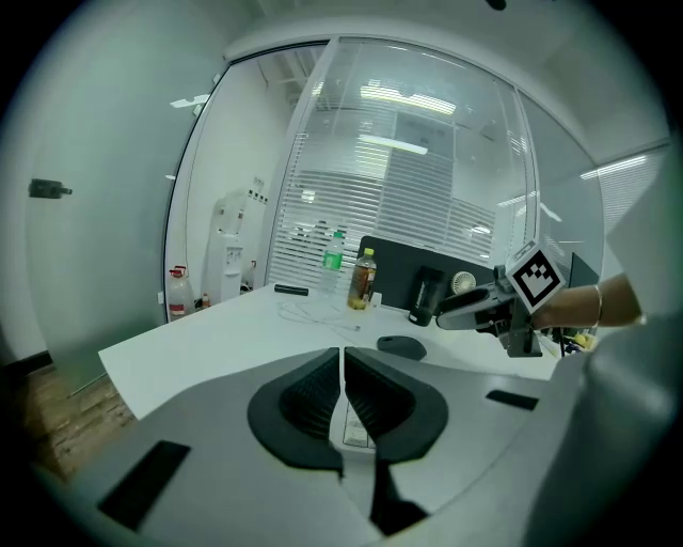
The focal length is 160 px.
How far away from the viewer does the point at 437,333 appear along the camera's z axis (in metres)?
0.442

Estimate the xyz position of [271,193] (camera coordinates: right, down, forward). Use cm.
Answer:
(-28.9, -32.5, 61.4)

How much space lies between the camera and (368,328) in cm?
40.8

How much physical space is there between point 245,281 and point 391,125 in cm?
239.1

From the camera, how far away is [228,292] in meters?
1.613

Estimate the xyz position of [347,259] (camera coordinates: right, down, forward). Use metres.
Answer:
(0.029, -0.046, 0.638)

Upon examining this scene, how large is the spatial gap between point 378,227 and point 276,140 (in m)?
2.690

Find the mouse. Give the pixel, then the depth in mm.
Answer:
(401,347), 304 mm

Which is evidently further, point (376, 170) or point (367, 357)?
point (376, 170)

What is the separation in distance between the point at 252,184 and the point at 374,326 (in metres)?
2.389

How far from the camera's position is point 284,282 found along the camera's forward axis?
67.6 cm

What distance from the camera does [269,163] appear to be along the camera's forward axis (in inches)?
83.53

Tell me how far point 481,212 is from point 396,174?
1.393 ft

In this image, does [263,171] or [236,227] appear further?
[263,171]

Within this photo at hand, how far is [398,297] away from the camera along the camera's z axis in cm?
57.3

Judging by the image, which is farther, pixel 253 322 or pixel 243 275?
pixel 243 275

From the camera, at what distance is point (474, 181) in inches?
21.79

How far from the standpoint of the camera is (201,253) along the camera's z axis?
1.381 meters
